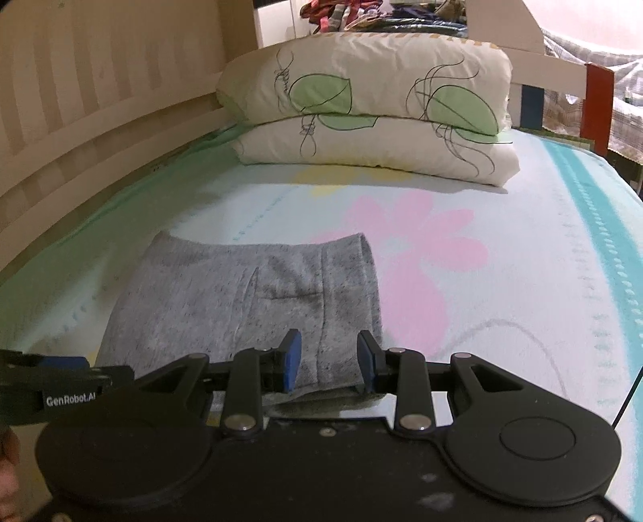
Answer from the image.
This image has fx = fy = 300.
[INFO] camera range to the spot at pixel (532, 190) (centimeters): 43.6
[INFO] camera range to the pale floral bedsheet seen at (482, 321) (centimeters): 24.8
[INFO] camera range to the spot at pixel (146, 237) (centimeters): 44.3
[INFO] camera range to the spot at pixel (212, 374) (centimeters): 8.4
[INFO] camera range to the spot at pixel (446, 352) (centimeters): 23.0
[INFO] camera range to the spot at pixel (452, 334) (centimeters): 24.3
